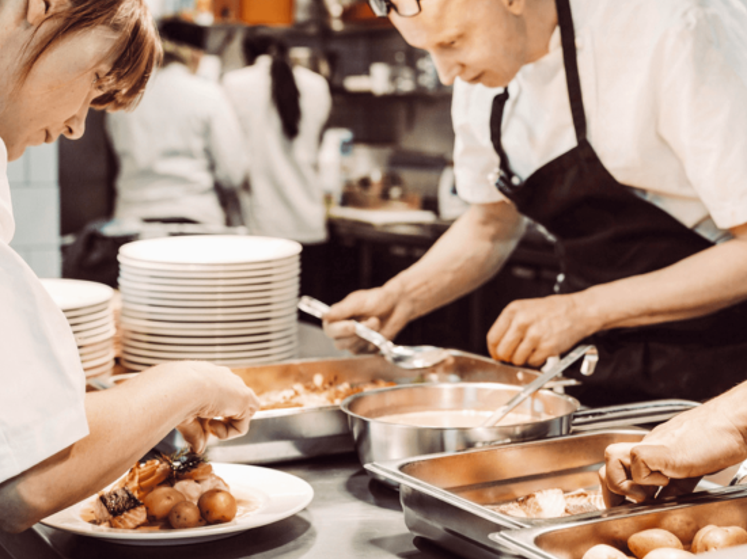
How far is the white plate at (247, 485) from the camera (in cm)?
143.6
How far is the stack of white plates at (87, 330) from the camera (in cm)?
217.6
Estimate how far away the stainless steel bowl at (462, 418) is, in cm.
165.4
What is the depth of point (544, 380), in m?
1.801
